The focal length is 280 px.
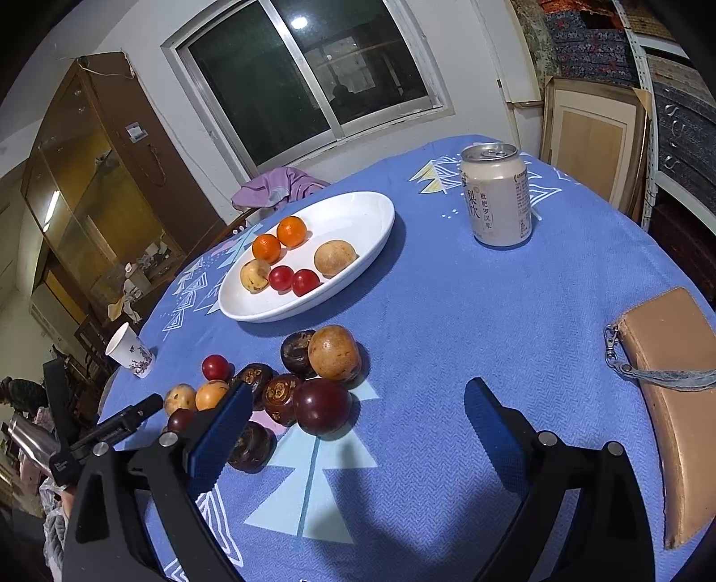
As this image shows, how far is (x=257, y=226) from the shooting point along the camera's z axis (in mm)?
580

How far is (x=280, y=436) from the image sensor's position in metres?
0.194

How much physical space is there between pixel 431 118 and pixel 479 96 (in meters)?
0.284

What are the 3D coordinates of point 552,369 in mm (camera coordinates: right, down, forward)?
(124, 41, 142)

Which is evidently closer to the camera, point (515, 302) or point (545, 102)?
point (515, 302)

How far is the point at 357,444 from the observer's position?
16.7cm

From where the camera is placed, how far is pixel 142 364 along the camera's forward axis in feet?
1.174

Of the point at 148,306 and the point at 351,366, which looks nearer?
the point at 351,366

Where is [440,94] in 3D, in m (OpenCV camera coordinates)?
(0.399, -1.049, 1.031)

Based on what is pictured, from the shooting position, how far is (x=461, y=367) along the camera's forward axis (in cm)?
17.7

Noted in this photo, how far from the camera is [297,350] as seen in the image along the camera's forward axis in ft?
0.736

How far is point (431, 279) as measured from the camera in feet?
0.821

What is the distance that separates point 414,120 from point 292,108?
64.0 centimetres

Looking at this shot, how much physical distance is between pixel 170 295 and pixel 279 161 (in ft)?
3.596

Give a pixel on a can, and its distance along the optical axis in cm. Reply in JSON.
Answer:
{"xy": [497, 194], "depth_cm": 19.8}

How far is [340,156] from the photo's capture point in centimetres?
123.2

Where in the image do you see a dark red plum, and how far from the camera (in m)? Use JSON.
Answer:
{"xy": [321, 406], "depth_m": 0.164}

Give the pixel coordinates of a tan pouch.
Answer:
[671,376]

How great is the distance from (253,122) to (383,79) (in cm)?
73.8

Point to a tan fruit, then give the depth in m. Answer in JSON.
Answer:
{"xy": [334, 353], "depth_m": 0.185}

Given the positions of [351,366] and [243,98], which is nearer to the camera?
[351,366]
